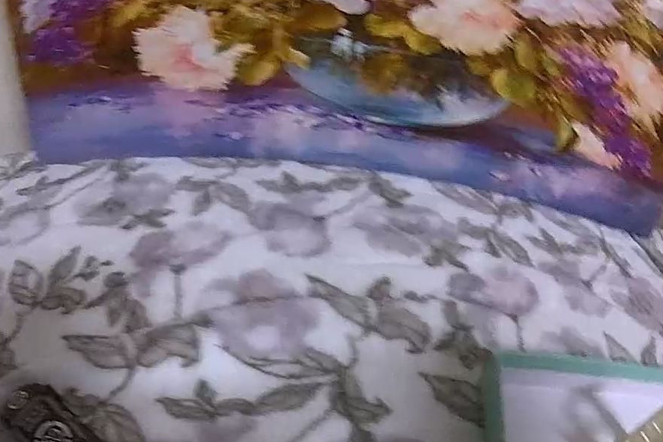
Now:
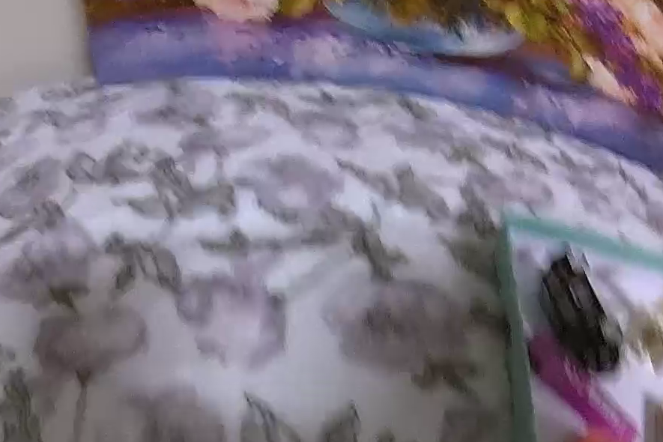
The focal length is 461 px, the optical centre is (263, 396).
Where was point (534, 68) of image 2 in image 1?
[517, 137]
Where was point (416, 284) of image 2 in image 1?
[398, 441]
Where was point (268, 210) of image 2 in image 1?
[235, 356]
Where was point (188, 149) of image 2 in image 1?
[141, 264]
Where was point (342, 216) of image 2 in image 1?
[317, 358]
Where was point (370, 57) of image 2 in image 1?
[338, 130]
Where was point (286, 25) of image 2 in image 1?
[244, 93]
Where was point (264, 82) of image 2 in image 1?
[219, 160]
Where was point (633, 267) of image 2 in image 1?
[619, 381]
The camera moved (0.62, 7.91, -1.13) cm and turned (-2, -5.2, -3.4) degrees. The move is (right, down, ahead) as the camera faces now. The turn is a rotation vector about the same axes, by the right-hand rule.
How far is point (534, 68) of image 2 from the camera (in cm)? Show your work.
Match in image 1: (517, 137)
Lens distortion: too large to triangulate
Depth by eye ≈ 26.8 cm
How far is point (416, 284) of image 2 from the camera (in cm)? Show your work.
Match in image 1: (398, 441)
Lens distortion: too large to triangulate
Depth by eye ≈ 23.2 cm
